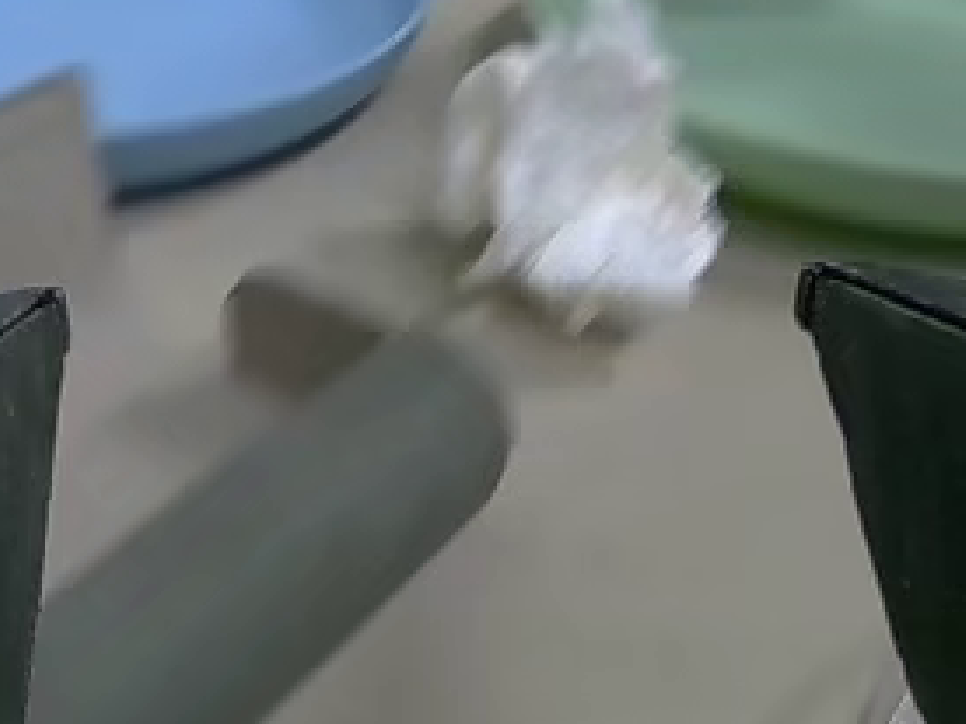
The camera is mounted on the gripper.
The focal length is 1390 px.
<question>To protect a centred gripper from the mint green plate at (908,61), on which side should a bumper pad go, right or left? Format: JSON</question>
<answer>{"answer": "right"}</answer>
<question>To move the mint green plate at (908,61) away from the middle of the image, do I slide it left or right? Format: JSON</question>
<answer>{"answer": "right"}</answer>
